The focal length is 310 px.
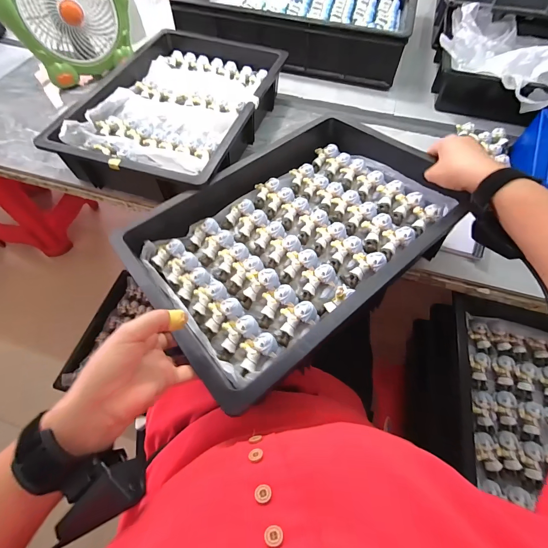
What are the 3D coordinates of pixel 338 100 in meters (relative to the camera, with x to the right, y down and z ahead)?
(0.157, -0.422, 0.741)

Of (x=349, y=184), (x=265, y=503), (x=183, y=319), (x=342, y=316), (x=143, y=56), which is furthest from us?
(x=143, y=56)

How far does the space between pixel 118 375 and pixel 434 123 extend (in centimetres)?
78.1

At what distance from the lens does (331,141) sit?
0.557 meters

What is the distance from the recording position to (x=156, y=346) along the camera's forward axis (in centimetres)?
31.1

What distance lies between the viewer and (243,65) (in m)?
0.691

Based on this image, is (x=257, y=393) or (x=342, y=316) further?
(x=342, y=316)

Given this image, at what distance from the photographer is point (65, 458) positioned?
0.221 meters

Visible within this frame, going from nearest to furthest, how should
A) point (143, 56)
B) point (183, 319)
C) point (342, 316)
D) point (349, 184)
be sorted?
point (183, 319) → point (342, 316) → point (349, 184) → point (143, 56)

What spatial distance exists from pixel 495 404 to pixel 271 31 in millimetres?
860

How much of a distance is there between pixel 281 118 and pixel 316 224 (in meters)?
0.372

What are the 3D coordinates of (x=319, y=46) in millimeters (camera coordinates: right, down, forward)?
(107, -538, 722)

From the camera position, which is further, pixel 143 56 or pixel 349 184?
pixel 143 56

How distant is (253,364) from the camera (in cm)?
34.5

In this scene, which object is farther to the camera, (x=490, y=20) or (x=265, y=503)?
(x=490, y=20)

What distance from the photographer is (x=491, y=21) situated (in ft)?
2.343

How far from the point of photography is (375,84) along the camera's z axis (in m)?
0.756

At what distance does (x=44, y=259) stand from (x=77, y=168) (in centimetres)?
159.5

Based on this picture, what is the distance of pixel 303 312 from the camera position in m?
0.367

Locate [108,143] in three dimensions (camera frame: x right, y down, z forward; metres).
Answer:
(-0.302, -0.237, 0.556)

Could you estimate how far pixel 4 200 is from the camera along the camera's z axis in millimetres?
1453

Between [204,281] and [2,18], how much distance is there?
71.0 cm

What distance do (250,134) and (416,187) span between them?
0.337 meters
